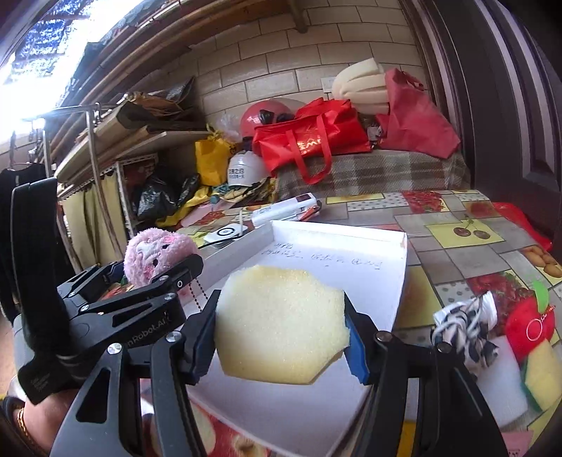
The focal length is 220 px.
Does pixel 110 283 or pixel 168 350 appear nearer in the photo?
pixel 168 350

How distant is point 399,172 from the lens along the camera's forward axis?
2.022 feet

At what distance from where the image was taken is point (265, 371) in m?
0.082

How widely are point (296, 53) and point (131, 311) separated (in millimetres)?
1204

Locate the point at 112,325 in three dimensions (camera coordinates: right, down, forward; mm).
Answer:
(-85, 45, 79)

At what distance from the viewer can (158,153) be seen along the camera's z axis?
1.050 m

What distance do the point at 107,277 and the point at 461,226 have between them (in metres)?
0.550

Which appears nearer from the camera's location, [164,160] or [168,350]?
[168,350]

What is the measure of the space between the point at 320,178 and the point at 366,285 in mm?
504

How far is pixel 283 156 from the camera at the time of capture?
2.285ft

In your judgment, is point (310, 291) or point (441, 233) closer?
point (310, 291)

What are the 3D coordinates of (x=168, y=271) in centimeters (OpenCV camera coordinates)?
(-8.0, 2.4, 14.1)

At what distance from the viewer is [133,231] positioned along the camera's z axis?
2.974 feet

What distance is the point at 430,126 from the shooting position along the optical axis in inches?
19.84

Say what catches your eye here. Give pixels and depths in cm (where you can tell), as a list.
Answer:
- red plush (530, 327)
- yellow foam sponge (281, 323): 9.3 cm
- pink plush (155, 257): 14.8 cm
- yellow-green sponge (541, 373)

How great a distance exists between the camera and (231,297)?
0.101 meters

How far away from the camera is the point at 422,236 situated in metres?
0.330

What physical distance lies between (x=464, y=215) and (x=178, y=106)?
1.235 meters
